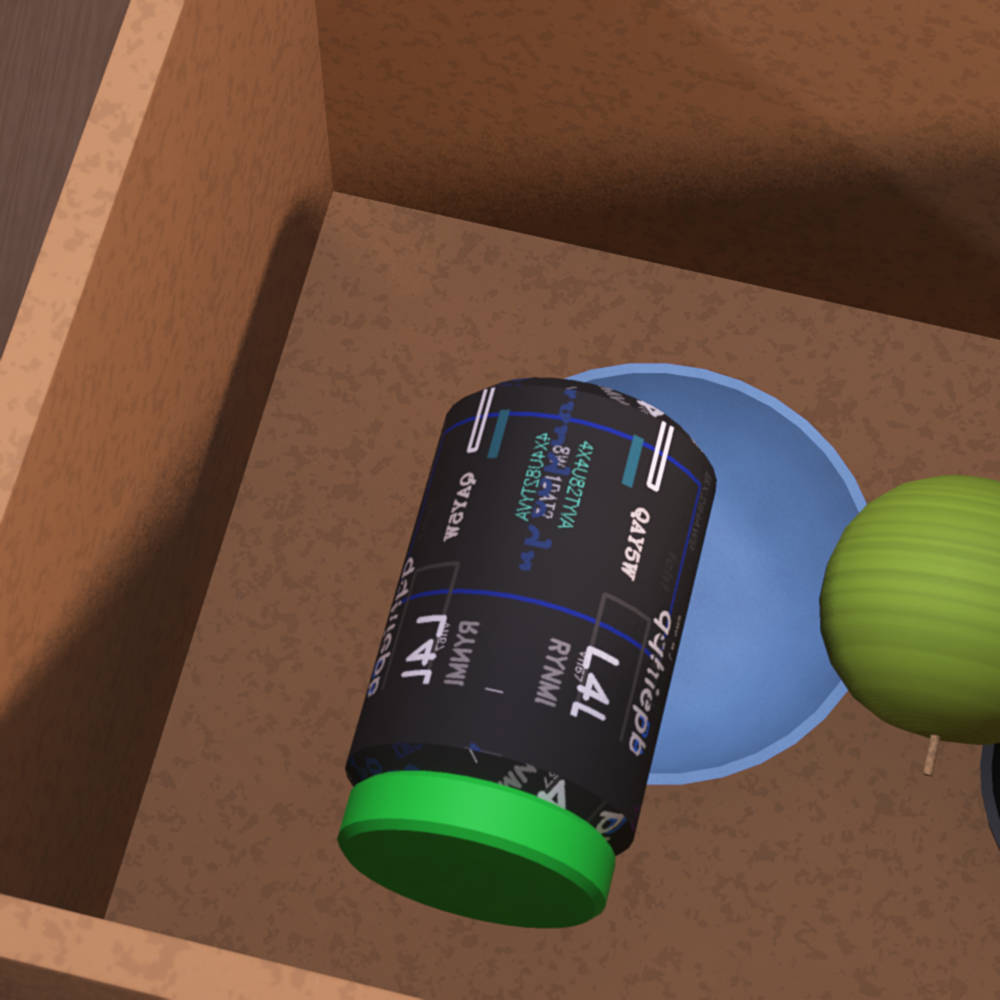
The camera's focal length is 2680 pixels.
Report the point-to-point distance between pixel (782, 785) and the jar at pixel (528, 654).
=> 12.7 cm.
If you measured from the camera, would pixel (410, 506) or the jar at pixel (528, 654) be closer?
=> The jar at pixel (528, 654).
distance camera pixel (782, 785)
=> 73.3 cm.
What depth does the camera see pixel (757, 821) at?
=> 72.9 cm.
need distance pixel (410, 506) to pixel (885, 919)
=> 17.6 cm.
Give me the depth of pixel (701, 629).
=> 74.7 cm.
